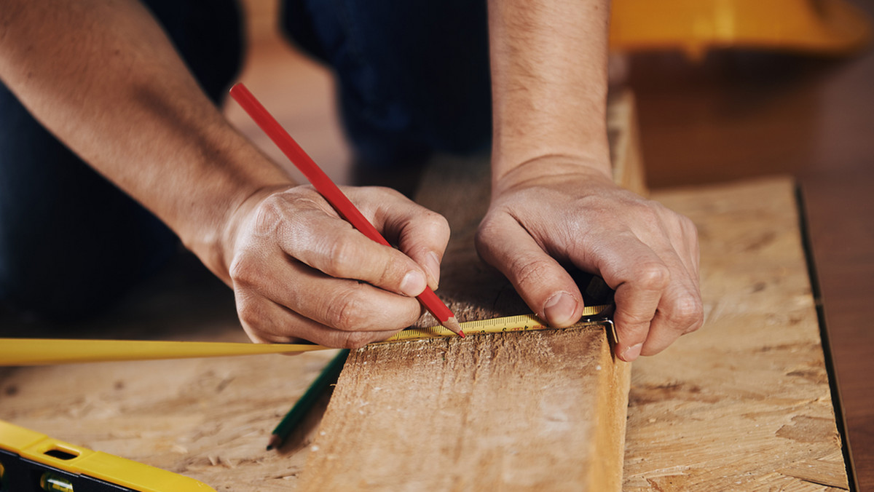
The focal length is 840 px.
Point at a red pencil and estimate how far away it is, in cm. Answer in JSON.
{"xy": [331, 192], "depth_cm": 39.5}
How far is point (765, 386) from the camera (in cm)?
45.9
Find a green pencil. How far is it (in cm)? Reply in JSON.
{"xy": [307, 400], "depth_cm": 47.9}
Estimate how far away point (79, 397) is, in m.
0.553
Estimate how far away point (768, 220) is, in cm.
64.1
